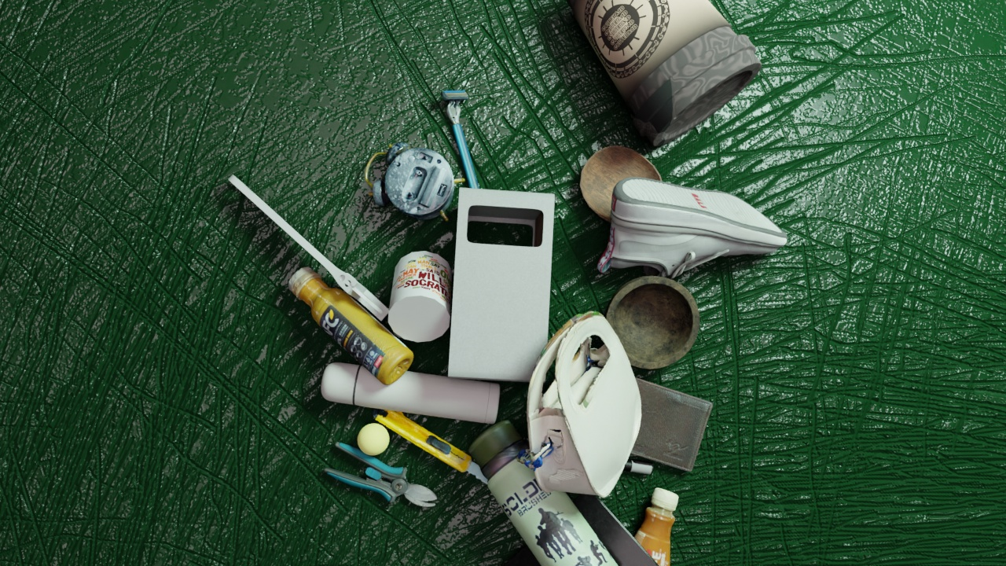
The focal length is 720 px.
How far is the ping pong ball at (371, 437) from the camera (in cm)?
92.2
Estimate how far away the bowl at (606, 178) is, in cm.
97.5
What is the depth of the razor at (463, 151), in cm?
97.0
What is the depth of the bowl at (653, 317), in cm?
94.6
